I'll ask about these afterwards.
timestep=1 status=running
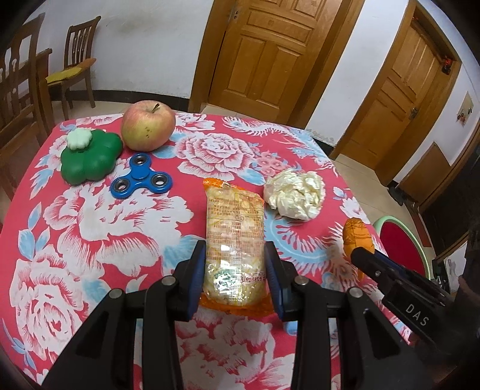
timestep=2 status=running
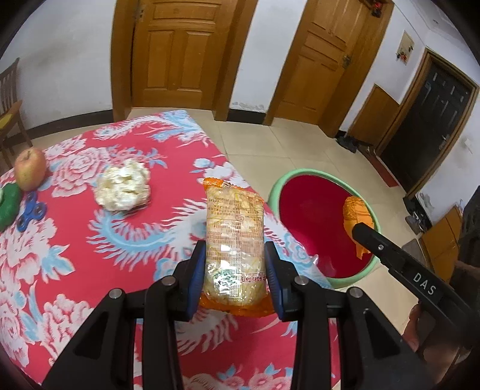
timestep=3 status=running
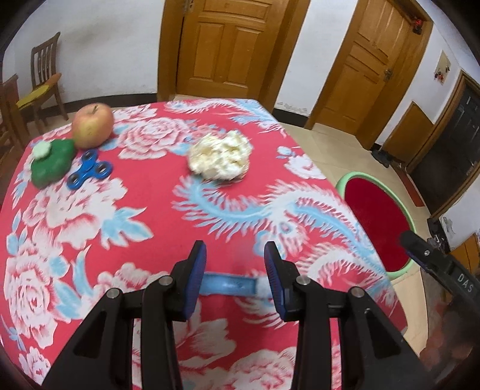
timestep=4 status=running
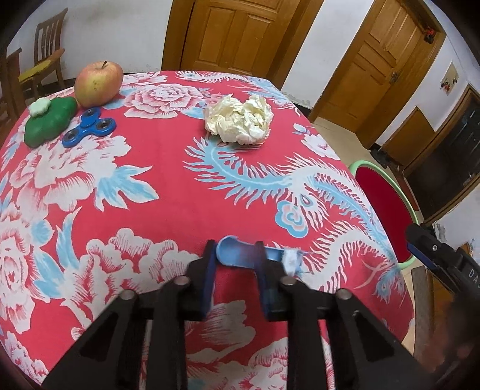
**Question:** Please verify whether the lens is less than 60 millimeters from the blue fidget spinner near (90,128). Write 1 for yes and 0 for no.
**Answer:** 0

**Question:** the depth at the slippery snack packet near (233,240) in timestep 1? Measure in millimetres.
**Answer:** 114 millimeters

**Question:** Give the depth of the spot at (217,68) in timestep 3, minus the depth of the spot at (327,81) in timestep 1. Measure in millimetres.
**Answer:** 261 millimeters

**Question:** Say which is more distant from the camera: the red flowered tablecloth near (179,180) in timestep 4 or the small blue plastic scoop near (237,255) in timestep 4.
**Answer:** the red flowered tablecloth

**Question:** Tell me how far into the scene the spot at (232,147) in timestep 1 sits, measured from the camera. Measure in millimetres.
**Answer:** 278 millimeters

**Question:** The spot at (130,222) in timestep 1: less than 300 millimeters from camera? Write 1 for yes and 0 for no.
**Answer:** 1

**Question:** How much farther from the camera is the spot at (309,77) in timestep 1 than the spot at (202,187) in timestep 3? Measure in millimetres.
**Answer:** 1017 millimeters

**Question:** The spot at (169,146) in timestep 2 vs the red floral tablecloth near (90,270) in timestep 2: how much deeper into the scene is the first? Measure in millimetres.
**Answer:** 149 millimeters

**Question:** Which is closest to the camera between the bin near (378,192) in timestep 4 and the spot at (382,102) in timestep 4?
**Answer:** the bin near (378,192) in timestep 4

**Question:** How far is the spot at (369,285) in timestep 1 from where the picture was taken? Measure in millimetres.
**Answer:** 175 millimeters

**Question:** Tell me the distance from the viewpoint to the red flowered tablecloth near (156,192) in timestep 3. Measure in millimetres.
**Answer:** 194 millimeters

